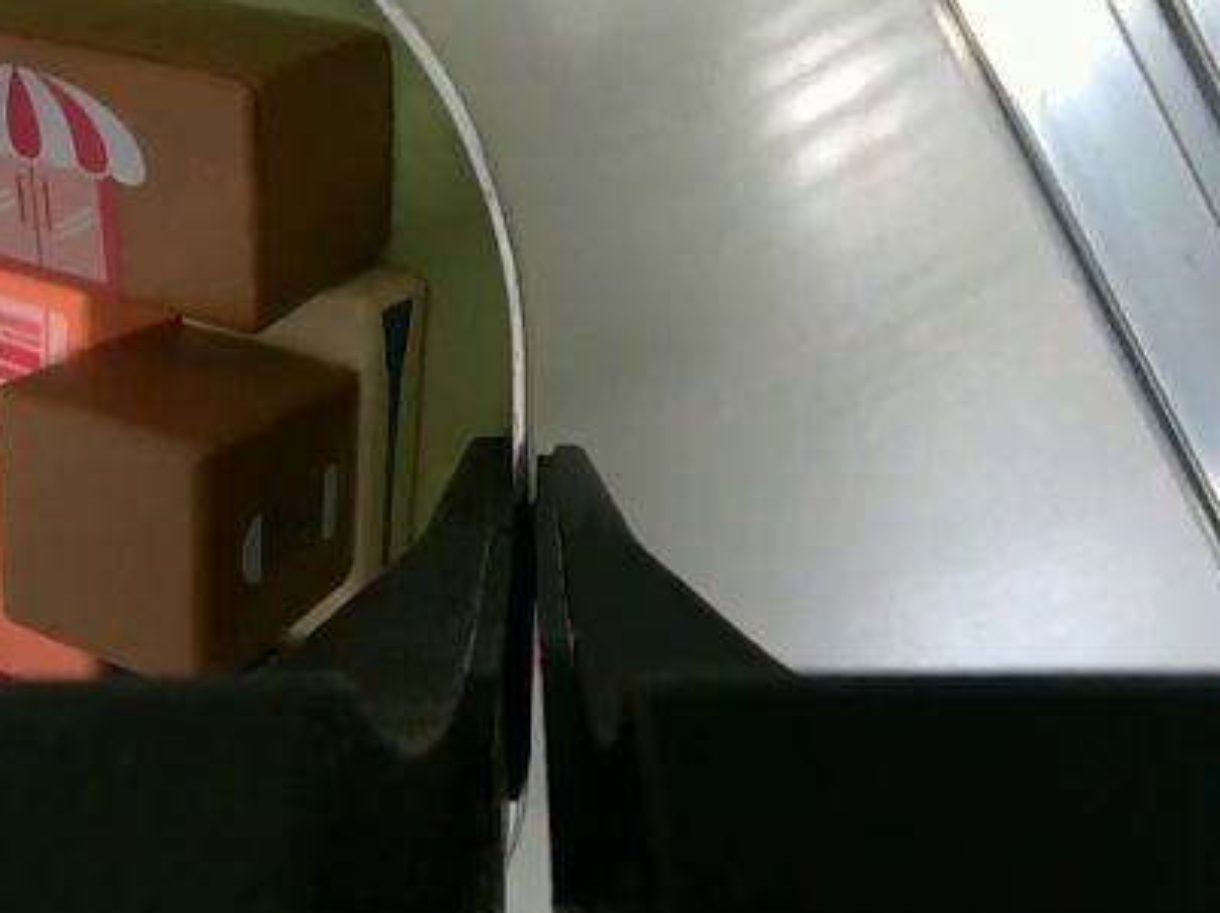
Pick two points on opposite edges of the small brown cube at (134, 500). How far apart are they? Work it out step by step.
Real span ≈ 4.2 cm
Edge pixels: (1, 500), (353, 500)
Span in the image = 353 − 1 = 352 px
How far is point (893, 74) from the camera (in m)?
0.179
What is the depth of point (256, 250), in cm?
13.4
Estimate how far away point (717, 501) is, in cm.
19.3
